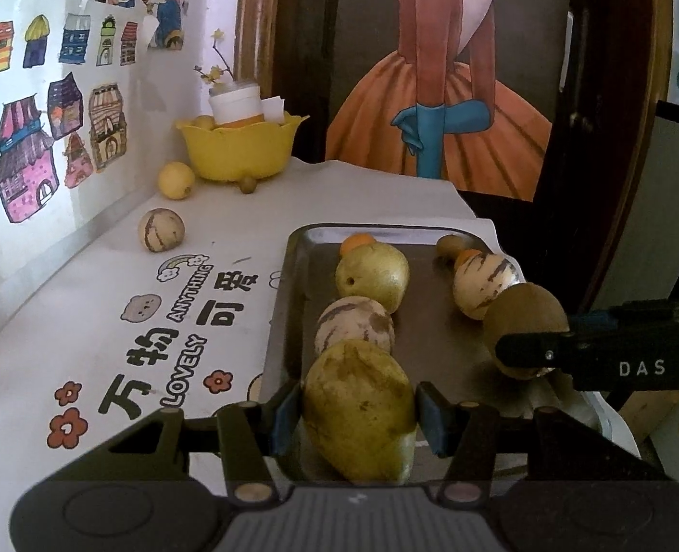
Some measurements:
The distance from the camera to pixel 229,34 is 54cm.
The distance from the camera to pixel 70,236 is 30cm.
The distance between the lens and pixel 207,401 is 19cm.
